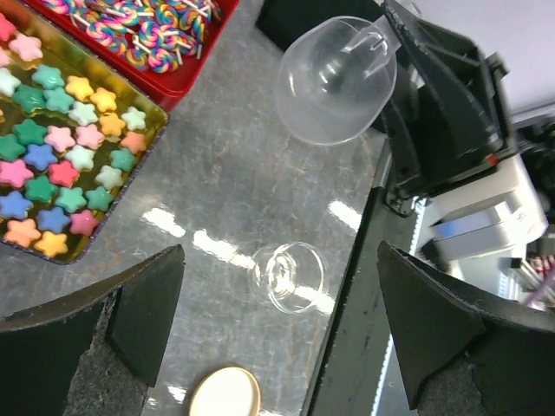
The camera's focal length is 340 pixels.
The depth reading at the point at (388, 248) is 13.3cm.
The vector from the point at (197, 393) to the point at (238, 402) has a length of 5.7cm.
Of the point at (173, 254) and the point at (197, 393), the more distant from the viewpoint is the point at (197, 393).
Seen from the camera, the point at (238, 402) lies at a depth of 39.0cm.
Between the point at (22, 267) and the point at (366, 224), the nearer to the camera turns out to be the point at (22, 267).
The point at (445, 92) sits 21.7cm from the camera.
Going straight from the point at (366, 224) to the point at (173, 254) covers 46.2cm.
